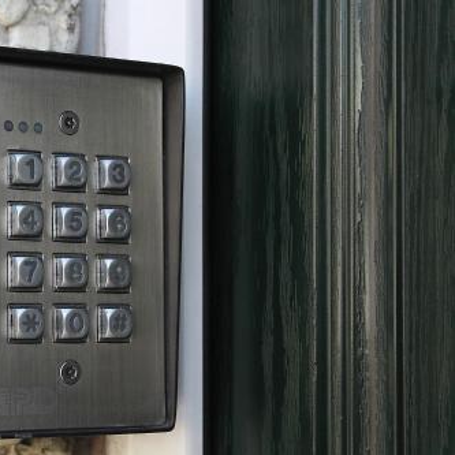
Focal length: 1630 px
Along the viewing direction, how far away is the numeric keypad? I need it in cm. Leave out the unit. 54.4
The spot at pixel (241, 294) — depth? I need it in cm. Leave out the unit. 57.5
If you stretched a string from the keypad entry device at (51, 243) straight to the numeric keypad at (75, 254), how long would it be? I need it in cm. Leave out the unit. 0.9
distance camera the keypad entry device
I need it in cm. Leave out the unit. 54.1
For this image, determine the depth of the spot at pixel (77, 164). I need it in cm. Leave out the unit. 54.6
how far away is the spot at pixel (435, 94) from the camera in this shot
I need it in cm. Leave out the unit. 51.6
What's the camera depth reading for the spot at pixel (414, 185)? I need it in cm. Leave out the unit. 51.8
